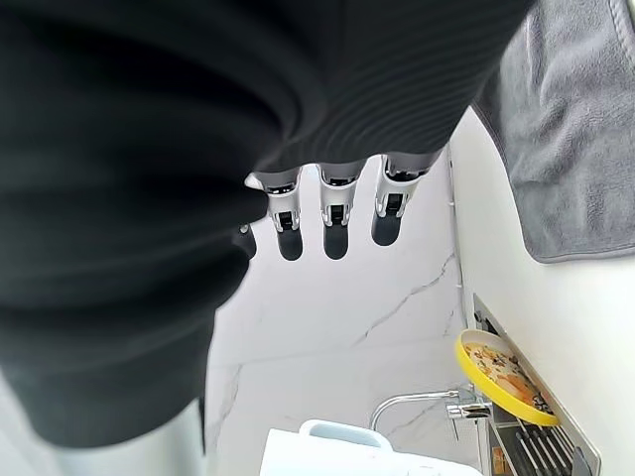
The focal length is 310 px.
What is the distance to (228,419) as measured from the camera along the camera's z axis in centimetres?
82.8

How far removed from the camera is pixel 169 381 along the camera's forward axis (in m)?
0.06

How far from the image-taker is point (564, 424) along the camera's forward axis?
388 millimetres

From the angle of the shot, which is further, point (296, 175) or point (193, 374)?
point (296, 175)

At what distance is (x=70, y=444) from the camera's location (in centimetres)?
6.0

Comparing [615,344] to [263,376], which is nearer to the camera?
[615,344]

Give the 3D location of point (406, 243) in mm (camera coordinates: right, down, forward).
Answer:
(243, -24, 738)

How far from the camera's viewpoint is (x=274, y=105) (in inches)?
2.38

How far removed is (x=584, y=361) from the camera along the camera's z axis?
0.36 meters

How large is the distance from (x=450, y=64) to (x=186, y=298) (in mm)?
74

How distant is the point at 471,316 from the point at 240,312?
545mm

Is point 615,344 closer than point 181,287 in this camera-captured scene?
No

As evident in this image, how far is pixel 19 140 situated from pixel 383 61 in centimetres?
6.4

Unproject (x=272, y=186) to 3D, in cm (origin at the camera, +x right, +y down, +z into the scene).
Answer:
(-1.2, -2.7, 12.9)

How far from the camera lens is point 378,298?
30.11 inches

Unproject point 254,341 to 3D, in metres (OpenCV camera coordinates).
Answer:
(-0.121, 0.222, 0.791)

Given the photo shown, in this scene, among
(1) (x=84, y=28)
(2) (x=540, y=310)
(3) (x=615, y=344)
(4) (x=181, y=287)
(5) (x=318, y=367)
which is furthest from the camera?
(5) (x=318, y=367)

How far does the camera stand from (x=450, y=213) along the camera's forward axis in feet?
2.30

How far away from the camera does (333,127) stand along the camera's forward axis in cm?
8.2

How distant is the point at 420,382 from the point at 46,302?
85.8 cm

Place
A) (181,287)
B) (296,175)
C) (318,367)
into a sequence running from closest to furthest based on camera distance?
(181,287) < (296,175) < (318,367)

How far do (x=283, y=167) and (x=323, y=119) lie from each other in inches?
1.16

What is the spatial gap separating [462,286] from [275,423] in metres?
0.58
